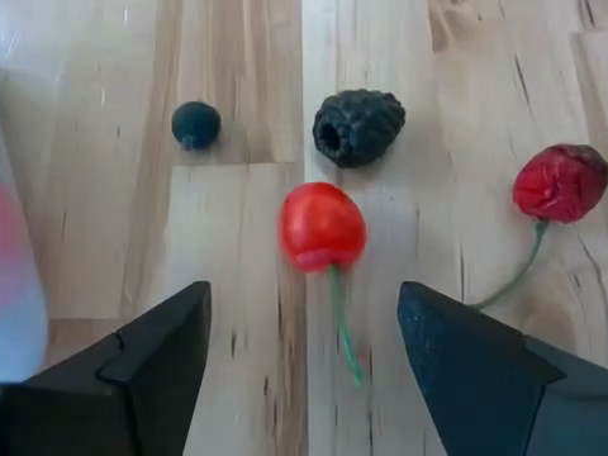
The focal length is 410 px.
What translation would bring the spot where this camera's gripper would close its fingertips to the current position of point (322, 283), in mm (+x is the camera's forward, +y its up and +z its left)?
(14, 4, -3)

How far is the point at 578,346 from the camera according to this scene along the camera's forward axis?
0.118m

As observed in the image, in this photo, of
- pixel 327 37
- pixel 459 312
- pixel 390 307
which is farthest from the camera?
pixel 327 37

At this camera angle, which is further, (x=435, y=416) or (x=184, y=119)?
(x=184, y=119)

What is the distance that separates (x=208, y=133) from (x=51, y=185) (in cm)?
5.8

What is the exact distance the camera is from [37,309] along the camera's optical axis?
4.69 inches

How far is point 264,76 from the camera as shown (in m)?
0.142

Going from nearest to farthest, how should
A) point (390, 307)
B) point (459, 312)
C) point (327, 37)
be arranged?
point (459, 312)
point (390, 307)
point (327, 37)

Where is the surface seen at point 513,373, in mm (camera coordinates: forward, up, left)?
(66, -23, -33)

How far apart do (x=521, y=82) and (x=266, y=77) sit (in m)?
0.084

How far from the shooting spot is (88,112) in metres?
0.141

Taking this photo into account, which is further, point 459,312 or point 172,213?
point 172,213

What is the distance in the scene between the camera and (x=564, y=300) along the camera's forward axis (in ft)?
0.396

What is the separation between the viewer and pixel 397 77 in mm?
140

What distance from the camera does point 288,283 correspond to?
0.124m

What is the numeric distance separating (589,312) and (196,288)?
4.28 inches

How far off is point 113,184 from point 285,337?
3.00 inches

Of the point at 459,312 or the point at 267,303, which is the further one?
the point at 267,303

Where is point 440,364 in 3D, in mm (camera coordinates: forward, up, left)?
(87, -28, -28)

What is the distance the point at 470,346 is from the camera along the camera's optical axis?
7.7 cm

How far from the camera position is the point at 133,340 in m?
0.069

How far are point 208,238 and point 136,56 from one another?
0.075 metres

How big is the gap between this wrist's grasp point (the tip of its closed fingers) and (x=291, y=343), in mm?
18

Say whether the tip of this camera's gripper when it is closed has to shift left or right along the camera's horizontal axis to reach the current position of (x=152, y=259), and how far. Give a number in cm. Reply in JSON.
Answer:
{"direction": "left", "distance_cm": 5.1}

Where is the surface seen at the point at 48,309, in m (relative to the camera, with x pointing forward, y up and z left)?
(0.123, -0.026, 0.081)

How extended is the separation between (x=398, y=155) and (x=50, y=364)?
4.98 inches

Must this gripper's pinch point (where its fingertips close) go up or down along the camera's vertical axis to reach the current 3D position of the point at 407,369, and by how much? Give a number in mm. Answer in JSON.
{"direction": "down", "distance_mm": 20}
